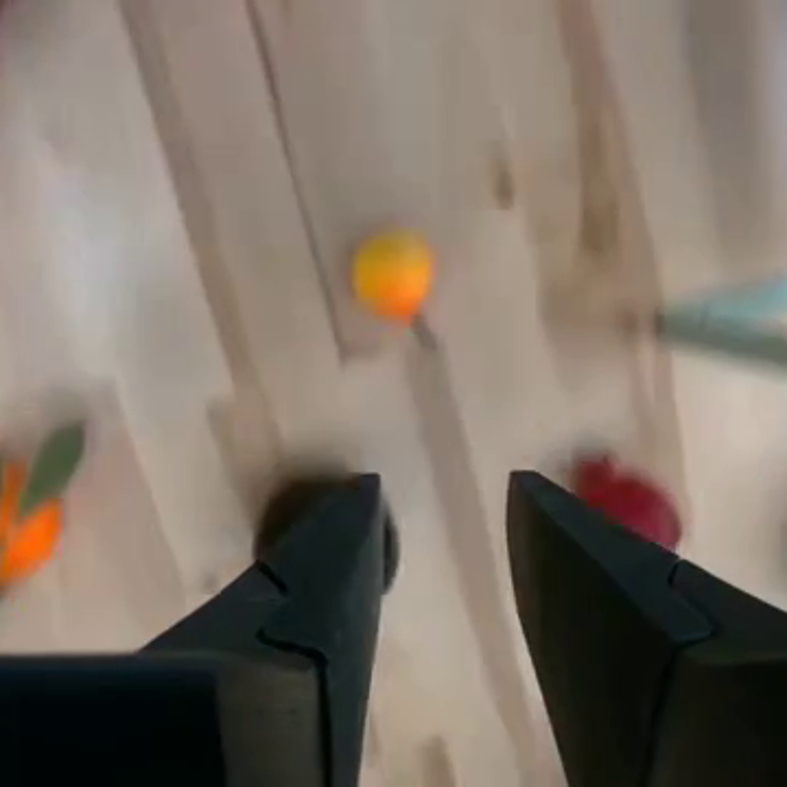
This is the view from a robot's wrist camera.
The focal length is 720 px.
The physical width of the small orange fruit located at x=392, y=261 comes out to 3.0 cm.
